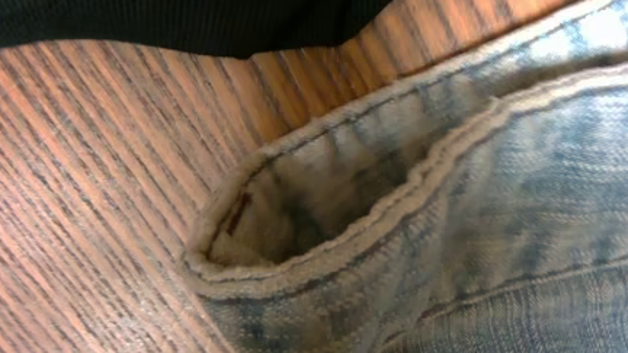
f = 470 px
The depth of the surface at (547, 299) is 101mm.
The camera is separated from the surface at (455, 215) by 96mm.
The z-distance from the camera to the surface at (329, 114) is 92mm.
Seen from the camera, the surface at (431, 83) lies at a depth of 91mm.
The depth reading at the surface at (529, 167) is 94mm.
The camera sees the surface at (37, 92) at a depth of 94mm.
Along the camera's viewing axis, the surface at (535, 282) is 100mm out.
